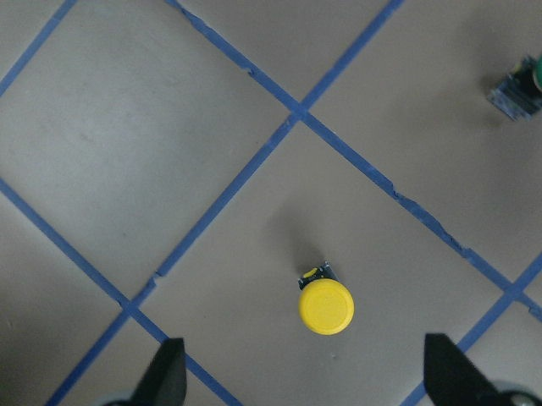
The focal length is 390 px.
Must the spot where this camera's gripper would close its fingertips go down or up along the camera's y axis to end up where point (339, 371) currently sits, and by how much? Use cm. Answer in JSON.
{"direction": "down", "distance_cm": 9.3}

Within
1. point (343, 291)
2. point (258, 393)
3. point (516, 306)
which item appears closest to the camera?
point (343, 291)

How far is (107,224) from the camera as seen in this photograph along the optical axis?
373 mm

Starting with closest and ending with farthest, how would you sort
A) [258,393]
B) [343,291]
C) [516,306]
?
[343,291] < [516,306] < [258,393]

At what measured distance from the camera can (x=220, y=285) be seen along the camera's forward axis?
361 mm

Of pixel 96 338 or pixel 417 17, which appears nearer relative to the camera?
pixel 417 17

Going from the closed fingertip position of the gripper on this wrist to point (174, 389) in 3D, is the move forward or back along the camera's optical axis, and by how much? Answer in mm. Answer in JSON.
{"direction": "back", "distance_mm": 29}

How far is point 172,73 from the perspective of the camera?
364 mm

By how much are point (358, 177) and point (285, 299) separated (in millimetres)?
128

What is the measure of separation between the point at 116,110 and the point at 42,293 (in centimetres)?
19.2

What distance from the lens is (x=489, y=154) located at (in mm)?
332

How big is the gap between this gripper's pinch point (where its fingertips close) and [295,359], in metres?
0.212

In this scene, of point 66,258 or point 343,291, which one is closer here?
point 343,291

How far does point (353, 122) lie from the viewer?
346 mm

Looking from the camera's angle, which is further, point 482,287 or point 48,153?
point 48,153

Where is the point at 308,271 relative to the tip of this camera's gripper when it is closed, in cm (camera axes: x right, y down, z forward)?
(1.9, 0.4, 19.2)

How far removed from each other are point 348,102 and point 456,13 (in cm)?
11.7

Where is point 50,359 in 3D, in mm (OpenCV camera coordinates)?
(-221, 156, 381)

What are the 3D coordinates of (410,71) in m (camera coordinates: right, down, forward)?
(0.117, -0.112, 0.340)

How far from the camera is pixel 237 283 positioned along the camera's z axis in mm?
360

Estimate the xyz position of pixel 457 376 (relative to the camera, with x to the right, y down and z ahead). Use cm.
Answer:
(5.5, 5.3, 11.7)

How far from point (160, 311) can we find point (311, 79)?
0.837 ft

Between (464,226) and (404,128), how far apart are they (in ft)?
0.322

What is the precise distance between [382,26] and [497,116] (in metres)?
0.125

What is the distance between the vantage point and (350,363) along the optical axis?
1.141 ft

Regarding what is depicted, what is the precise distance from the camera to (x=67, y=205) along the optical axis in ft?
1.238

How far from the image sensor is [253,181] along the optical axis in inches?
14.04
